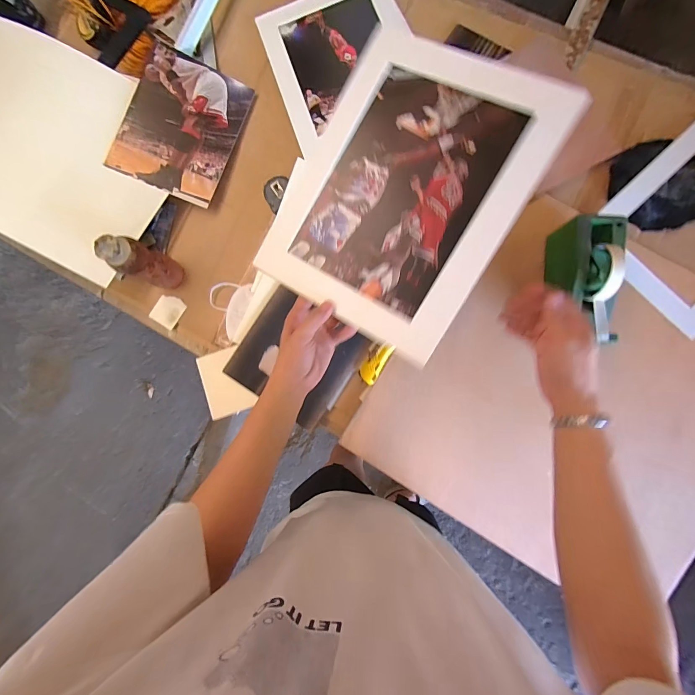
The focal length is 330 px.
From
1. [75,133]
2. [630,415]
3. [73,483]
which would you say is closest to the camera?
[630,415]

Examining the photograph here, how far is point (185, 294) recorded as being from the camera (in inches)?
26.37

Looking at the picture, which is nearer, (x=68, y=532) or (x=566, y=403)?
(x=566, y=403)

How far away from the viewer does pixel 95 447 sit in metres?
1.490

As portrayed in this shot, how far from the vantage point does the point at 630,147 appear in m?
0.606

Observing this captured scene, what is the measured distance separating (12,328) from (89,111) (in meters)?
1.258

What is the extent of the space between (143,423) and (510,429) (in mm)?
1500

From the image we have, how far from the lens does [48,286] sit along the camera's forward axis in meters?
1.496

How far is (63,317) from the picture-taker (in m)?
1.526

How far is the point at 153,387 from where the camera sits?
1456 millimetres

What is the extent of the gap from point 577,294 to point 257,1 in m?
0.862

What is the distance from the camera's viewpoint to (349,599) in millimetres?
306

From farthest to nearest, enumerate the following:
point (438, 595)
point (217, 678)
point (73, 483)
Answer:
1. point (73, 483)
2. point (438, 595)
3. point (217, 678)

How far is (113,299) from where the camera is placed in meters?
0.678

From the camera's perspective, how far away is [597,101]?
631mm

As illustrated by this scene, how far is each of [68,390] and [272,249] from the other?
1627mm

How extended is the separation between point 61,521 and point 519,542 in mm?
1875

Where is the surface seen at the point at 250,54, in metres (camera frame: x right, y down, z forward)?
(-0.199, -0.604, 0.691)

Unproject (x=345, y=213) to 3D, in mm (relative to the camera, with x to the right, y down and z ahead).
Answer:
(-2, -169, 424)

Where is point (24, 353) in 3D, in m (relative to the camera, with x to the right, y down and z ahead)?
(-1.463, 0.026, 1.515)

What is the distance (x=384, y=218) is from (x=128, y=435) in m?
1.577

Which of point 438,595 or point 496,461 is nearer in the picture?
point 438,595

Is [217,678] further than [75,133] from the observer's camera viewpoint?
No
